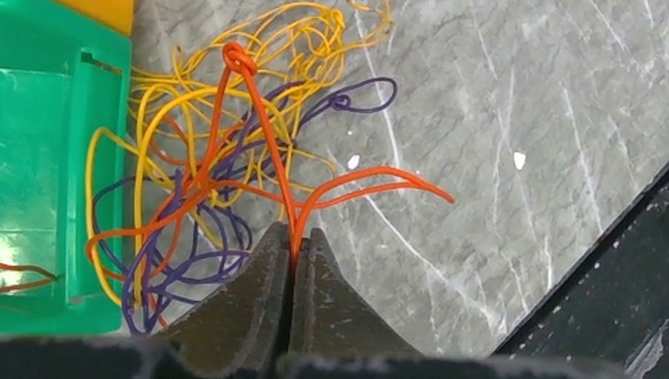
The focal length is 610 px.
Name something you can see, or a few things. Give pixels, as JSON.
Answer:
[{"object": "orange strand", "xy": [273, 157]}]

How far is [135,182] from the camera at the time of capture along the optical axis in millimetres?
258

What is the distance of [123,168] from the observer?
24.6 centimetres

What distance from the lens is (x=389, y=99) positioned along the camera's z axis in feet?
1.076

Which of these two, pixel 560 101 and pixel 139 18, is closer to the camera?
pixel 139 18

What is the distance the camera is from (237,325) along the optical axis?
0.086 m

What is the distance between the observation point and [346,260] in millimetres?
313

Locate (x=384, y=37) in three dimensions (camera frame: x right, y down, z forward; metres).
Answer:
(0.027, -0.084, 0.330)

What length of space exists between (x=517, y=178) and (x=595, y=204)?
61 millimetres

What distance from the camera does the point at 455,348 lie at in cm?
33.4

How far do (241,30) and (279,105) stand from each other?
0.042 metres

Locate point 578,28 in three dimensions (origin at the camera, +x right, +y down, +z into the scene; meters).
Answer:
(0.156, -0.103, 0.382)

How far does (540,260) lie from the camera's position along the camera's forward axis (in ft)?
1.177

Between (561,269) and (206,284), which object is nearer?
(206,284)

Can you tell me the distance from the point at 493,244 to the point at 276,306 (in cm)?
27.1

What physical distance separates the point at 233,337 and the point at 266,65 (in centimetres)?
23.8

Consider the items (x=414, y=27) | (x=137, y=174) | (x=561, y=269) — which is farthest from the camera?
(x=561, y=269)

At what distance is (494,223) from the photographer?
0.348m
